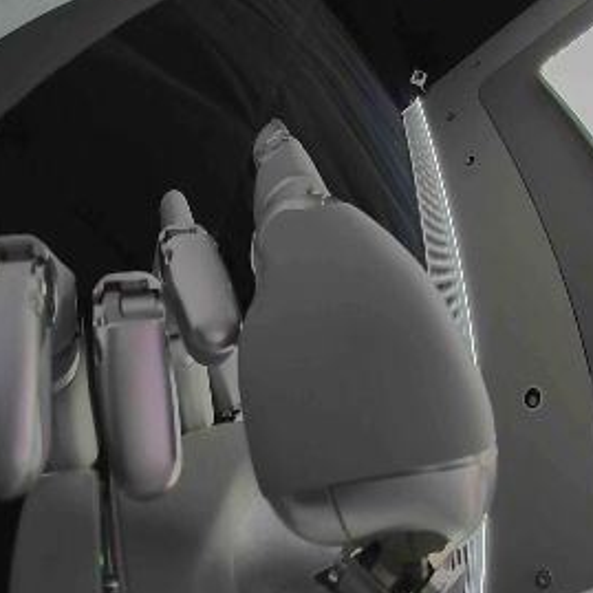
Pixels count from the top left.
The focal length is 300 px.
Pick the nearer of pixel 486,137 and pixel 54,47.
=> pixel 54,47
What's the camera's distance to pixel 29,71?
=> roughly 0.6 feet
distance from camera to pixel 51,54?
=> roughly 0.6 feet
